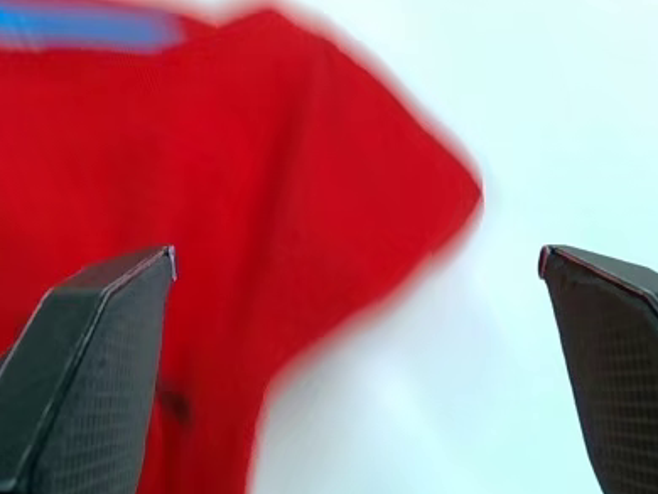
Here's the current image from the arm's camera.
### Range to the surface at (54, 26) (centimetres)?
roughly 19.1 cm

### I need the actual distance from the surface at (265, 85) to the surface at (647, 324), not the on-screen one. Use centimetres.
roughly 13.4 cm

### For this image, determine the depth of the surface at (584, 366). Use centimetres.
roughly 8.9 cm

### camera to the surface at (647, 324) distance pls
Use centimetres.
roughly 7.2 cm

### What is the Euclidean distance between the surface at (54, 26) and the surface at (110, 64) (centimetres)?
roughly 2.4 cm

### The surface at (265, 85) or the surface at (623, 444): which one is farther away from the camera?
the surface at (265, 85)

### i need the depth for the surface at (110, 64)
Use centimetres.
roughly 18.5 cm

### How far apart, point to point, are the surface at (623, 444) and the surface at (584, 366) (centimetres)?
roughly 1.3 cm

